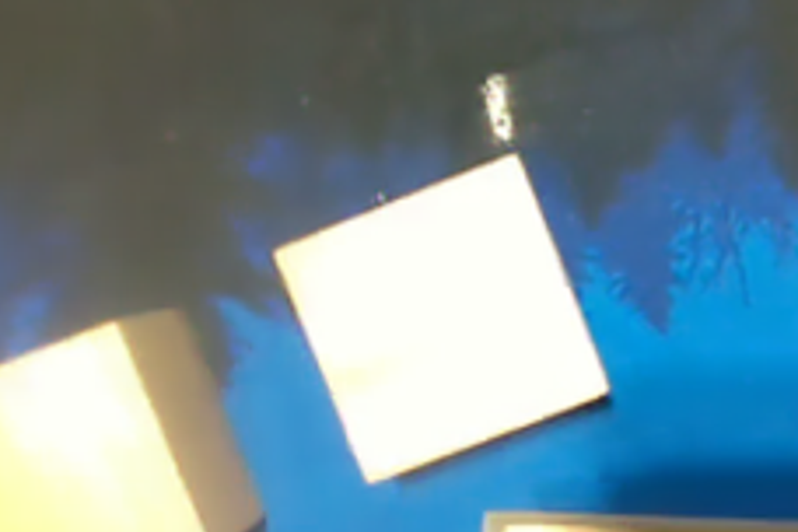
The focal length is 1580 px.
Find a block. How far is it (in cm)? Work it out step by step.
Pixel: (435, 299)
Edges: (322, 369), (565, 272)
Size in the image = √((565 − 322)² + (369 − 272)²) = 262 px
Real size ≈ 6.0 cm
Depth = focal length × real size / size in the image = 1580 × 6.0 / 262 = 36.2 cm
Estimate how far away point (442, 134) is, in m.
0.415
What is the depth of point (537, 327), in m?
0.361
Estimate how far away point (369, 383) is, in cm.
36.4
